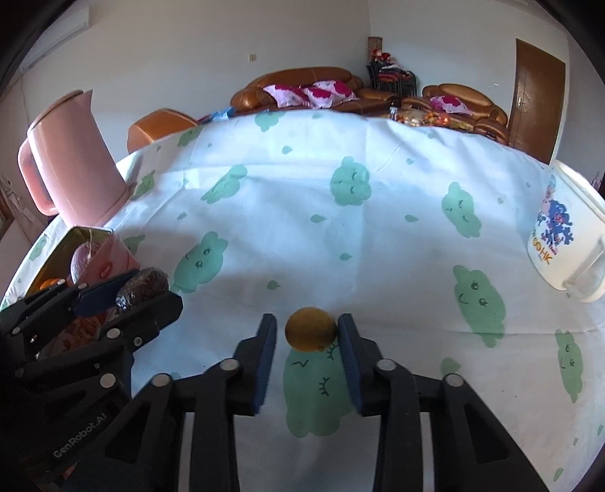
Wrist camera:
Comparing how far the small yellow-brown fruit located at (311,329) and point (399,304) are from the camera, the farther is point (399,304).
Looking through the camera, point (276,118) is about 25.7 cm away.
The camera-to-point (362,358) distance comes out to 8.1 cm.
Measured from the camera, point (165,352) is 12.7 cm away.
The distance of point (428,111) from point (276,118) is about 303.5 cm.
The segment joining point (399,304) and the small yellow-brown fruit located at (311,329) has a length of 6.3 cm.
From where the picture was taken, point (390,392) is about 6.1 cm away.
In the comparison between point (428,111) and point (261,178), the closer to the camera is point (261,178).
